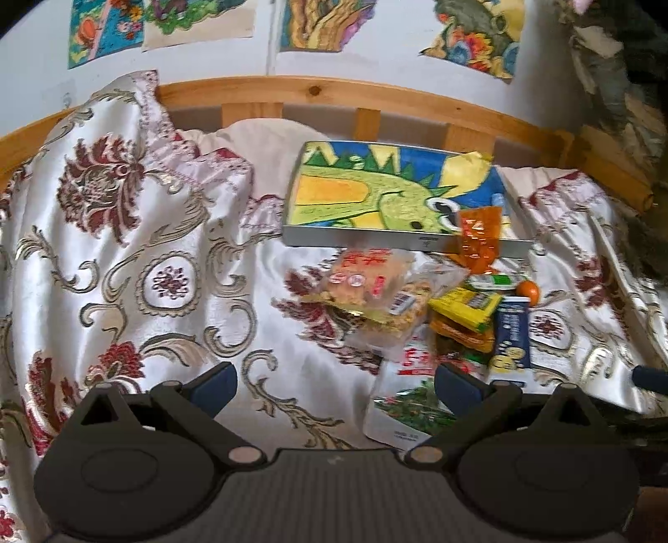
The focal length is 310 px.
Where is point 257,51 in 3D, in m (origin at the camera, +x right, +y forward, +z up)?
(-0.160, 0.478, 0.487)

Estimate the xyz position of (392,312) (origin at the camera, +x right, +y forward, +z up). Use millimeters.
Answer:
(49, 269, -19)

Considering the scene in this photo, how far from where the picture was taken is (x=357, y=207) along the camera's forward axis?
1.492 ft

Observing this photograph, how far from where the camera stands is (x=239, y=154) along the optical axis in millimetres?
466

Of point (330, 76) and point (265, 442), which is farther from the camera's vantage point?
point (330, 76)

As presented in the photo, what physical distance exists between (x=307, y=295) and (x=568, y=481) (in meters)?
0.283

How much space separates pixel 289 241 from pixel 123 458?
357mm

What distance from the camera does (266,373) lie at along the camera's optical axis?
241mm

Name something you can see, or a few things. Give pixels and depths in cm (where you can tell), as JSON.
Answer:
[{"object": "patterned bedspread", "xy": [125, 250], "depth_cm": 29.0}, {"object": "shallow grey tray", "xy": [363, 241]}, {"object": "white bag", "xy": [400, 401], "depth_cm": 21.2}, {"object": "yellow packet", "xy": [467, 307], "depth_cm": 27.7}, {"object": "small orange fruit", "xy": [529, 291], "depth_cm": 32.0}, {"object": "pillow", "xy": [259, 133], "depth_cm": 49.5}]

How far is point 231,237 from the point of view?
0.376 meters

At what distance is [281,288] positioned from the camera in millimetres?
323

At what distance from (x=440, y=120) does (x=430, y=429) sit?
1.877ft

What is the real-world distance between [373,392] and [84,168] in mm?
407

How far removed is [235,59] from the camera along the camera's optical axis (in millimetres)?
482

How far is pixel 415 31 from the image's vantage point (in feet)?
1.518

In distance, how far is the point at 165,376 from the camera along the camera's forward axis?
0.190 metres

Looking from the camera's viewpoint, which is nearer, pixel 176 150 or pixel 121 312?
pixel 121 312

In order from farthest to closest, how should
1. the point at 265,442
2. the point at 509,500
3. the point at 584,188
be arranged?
the point at 584,188
the point at 265,442
the point at 509,500
